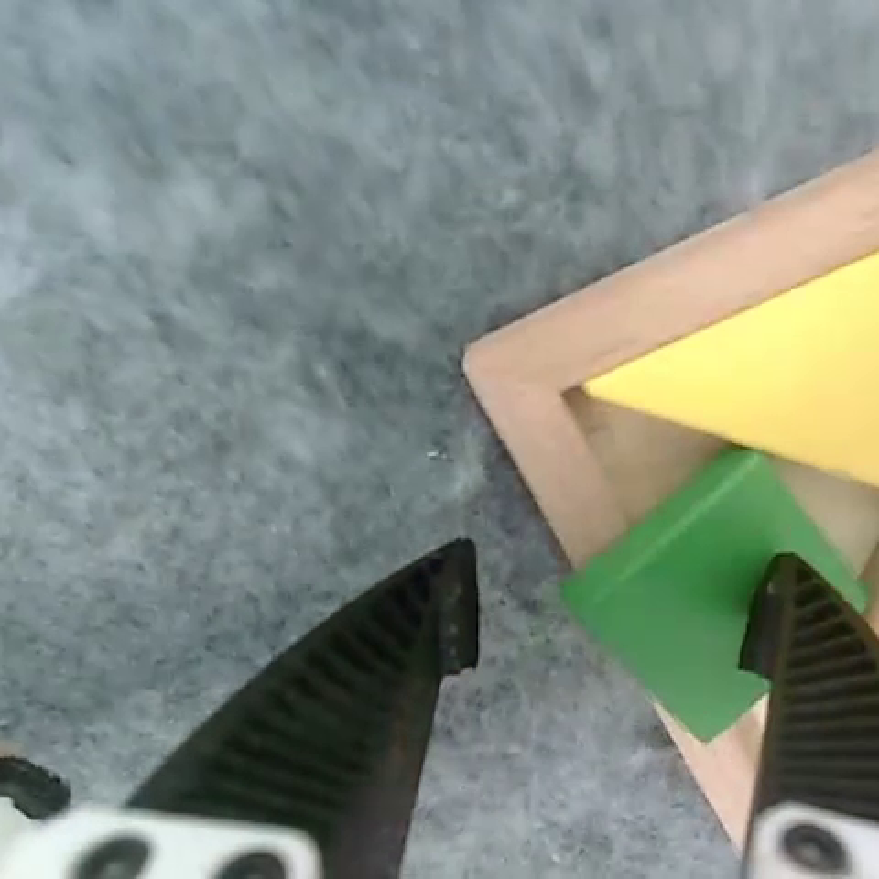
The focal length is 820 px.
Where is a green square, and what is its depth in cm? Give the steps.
Position in the image: (663, 596)
Opposite edges: (628, 669), (810, 520)
Size in pixels = √((810 - 628)² + (669 - 520)²) = 235 px
Physical size ≈ 3.6 cm
Distance from the camera = focal length · physical size / size in pixels = 820 · 3.6 / 235 = 12.6 cm
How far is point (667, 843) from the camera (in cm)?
16.9
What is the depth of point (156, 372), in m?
0.126
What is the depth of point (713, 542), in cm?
12.5
